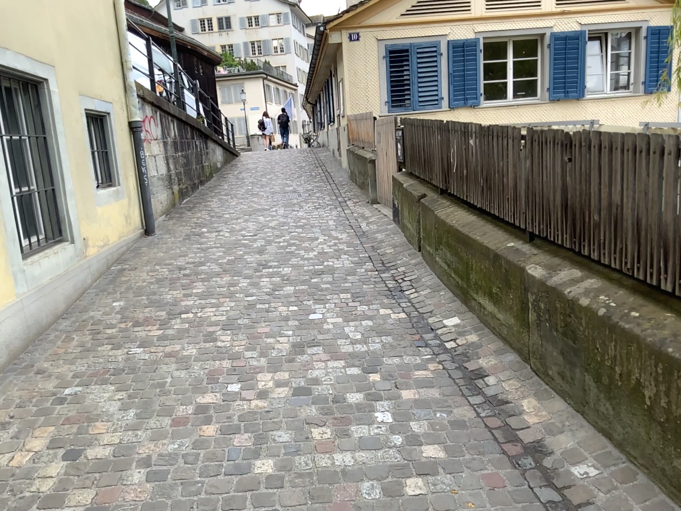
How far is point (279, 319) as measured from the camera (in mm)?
4066

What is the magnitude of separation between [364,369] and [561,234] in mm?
1292

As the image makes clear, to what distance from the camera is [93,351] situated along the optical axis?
11.8 ft

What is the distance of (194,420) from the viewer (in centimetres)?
274

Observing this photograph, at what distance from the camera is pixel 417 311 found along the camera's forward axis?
4070 mm

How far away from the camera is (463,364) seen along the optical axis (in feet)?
10.5

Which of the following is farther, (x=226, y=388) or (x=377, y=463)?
(x=226, y=388)

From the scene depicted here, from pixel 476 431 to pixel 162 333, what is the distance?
228 centimetres

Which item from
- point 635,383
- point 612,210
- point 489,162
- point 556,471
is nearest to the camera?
point 635,383

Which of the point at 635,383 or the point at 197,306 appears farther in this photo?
the point at 197,306

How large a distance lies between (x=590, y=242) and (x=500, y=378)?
0.87m

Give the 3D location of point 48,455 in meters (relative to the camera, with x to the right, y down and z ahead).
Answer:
(-1.26, 0.88, 2.49)

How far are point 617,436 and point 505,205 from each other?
1.57 meters

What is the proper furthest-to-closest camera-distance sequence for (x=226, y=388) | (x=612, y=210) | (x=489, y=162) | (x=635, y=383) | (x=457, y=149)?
1. (x=457, y=149)
2. (x=489, y=162)
3. (x=226, y=388)
4. (x=612, y=210)
5. (x=635, y=383)

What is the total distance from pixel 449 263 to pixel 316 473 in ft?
7.82

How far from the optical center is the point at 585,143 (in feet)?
8.32

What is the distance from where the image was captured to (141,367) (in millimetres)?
3346

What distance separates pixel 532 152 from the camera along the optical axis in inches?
121

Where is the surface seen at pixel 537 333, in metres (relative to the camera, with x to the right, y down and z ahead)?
(1.03, 0.39, 2.88)

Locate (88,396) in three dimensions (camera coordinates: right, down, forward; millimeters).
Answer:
(-1312, 748, 3002)

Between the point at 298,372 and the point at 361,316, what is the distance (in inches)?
37.6

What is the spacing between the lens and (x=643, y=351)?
2051 millimetres
